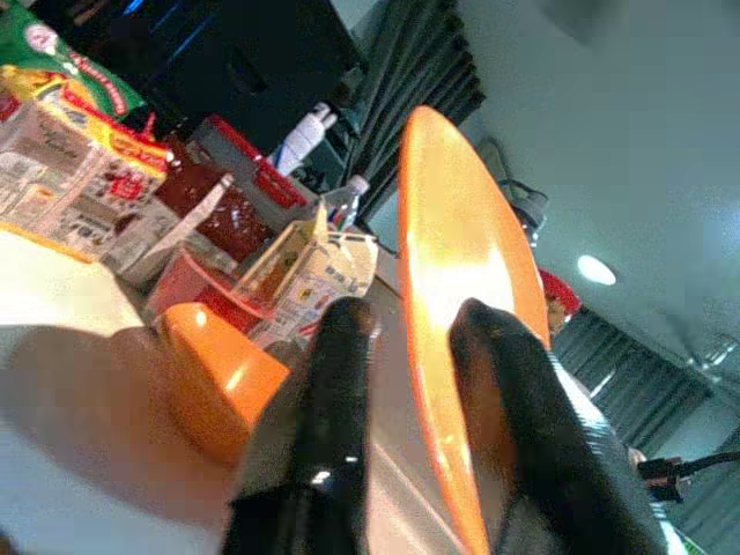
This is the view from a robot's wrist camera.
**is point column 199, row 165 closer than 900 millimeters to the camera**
Yes.

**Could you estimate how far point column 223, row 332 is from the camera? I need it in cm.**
46.5 centimeters.

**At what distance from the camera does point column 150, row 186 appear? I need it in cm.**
48.7 centimeters.

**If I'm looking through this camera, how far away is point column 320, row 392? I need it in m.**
0.067 meters.

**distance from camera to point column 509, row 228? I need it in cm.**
27.2 centimeters.

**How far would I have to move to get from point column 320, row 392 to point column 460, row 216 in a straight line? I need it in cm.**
17.6 centimeters.

